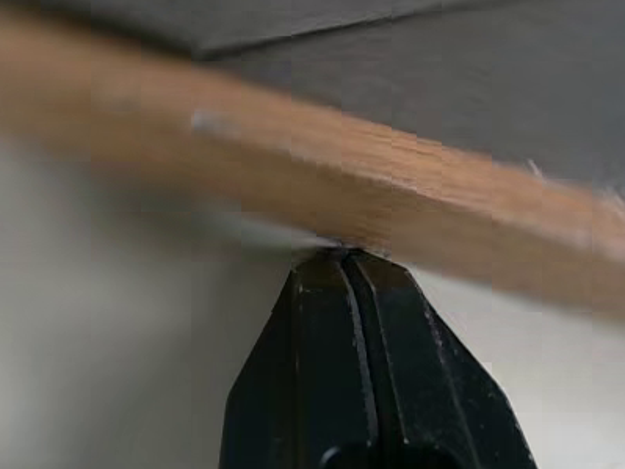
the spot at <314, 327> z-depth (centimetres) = 6.9
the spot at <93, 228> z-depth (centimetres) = 9.6
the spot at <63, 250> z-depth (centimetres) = 9.6
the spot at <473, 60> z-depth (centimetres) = 8.9
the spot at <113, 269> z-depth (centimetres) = 9.5
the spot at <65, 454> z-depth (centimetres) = 8.5
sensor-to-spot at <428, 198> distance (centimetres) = 7.6
